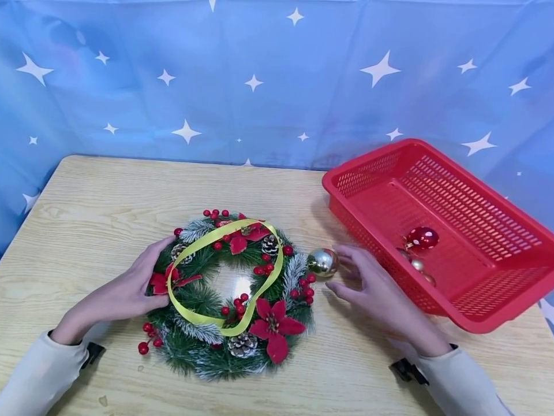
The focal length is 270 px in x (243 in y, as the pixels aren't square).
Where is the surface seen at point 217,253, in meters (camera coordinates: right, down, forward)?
(-0.111, 0.093, 0.496)

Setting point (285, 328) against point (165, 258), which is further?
point (165, 258)

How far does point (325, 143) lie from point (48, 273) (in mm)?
622

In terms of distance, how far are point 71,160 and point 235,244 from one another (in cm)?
49.1

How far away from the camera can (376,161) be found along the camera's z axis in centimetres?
59.5

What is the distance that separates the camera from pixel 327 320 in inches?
18.84

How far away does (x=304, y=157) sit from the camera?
2.130 feet

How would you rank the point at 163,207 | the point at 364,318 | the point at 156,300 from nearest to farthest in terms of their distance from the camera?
the point at 156,300 < the point at 364,318 < the point at 163,207

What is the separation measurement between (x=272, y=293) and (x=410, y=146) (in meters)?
0.45

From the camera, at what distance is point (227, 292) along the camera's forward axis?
0.48 metres

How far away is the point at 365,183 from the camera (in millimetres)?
632

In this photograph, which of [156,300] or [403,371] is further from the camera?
[403,371]

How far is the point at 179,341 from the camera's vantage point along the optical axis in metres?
0.38

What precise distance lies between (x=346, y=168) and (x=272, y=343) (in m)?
0.36

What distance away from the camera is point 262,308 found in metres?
0.41

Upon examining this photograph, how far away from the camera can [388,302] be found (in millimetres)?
420

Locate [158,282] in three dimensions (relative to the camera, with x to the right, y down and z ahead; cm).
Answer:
(-18.6, 13.0, 40.7)

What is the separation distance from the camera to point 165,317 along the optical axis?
1.269 ft

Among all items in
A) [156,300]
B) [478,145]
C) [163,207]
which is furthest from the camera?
[478,145]

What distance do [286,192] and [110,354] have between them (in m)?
0.47

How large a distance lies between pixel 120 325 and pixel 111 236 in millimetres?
191

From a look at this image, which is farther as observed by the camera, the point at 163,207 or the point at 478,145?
the point at 478,145

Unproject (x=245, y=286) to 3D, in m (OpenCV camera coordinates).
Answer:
(-0.057, 0.157, 0.492)
